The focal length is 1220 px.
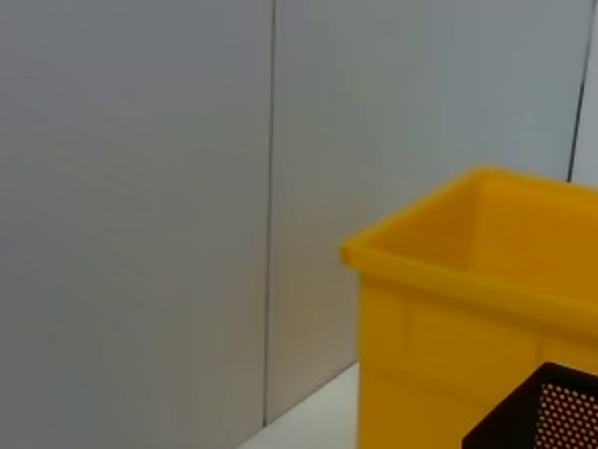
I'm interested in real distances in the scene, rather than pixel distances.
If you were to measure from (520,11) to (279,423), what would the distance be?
32.0 cm

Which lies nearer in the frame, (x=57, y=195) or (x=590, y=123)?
(x=57, y=195)

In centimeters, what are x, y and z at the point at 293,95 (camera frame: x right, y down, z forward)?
(-0.2, -6.1, 58.2)

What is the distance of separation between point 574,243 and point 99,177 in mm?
264

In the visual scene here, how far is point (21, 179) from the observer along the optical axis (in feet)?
1.436

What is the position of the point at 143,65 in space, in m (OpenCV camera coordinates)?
(-0.061, -0.062, 0.483)

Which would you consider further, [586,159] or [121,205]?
[586,159]

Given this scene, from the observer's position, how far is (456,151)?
75.4 centimetres

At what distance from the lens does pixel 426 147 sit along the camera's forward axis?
0.716 metres

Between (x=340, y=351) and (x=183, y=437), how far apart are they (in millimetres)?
144

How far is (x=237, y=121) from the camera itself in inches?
21.48

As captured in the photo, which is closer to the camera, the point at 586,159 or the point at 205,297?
the point at 205,297

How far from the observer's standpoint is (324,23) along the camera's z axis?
59.1 cm

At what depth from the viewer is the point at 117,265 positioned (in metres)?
0.495

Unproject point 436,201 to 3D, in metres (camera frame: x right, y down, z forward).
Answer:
(0.067, -0.011, 0.601)

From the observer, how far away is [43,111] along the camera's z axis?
1.443 ft

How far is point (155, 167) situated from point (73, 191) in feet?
0.163

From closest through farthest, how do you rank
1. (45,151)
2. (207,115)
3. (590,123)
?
(45,151) < (207,115) < (590,123)

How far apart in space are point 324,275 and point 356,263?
0.111m

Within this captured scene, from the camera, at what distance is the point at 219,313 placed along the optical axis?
56.9 cm

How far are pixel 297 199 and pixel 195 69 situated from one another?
0.375 feet

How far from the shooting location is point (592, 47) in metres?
0.907

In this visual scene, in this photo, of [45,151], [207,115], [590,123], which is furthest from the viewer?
[590,123]
